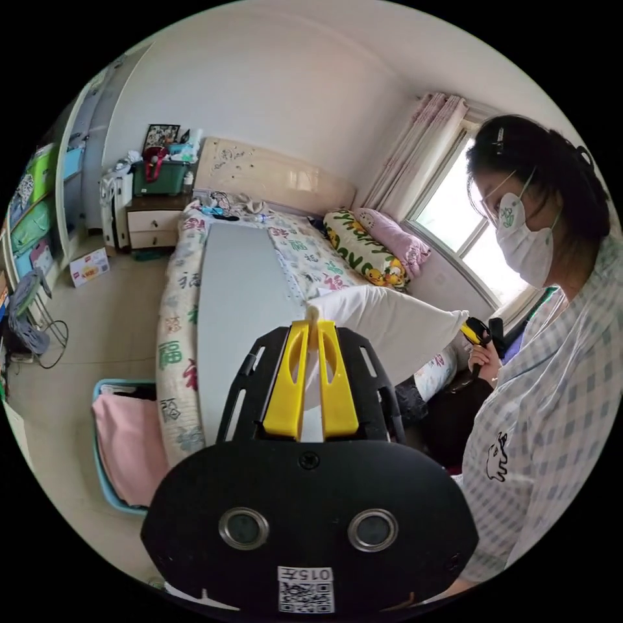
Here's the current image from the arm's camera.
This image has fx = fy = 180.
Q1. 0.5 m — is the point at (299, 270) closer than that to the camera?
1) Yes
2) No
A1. 2) No

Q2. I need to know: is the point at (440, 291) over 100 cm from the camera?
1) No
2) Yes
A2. 2) Yes

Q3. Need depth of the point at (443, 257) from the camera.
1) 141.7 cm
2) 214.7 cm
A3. 1) 141.7 cm

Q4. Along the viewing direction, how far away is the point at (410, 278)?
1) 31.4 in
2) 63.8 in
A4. 2) 63.8 in

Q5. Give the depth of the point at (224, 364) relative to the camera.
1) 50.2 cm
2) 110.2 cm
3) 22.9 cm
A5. 1) 50.2 cm

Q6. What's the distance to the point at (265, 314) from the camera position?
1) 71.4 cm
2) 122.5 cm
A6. 1) 71.4 cm

